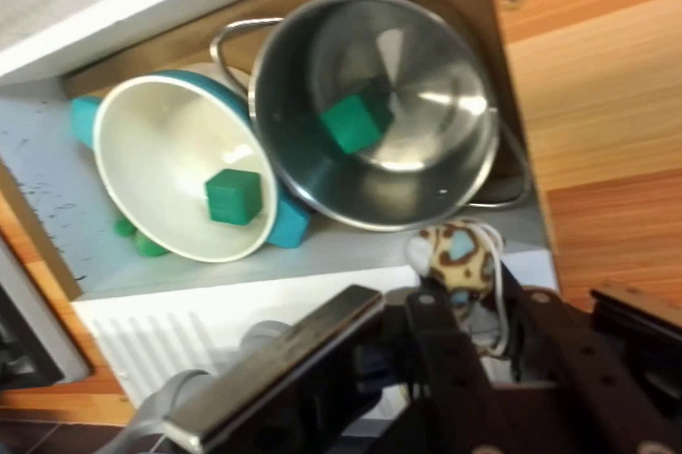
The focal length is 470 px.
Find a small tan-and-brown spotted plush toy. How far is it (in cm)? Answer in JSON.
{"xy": [458, 256], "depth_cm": 14.6}
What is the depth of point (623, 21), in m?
0.160
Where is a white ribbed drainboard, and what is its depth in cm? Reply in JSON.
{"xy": [155, 338], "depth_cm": 32.2}
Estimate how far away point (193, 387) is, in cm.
24.1
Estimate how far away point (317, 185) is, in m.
0.278
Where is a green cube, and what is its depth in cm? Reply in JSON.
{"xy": [353, 124], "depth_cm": 27.4}
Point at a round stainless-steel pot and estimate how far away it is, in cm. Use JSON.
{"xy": [423, 57], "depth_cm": 26.2}
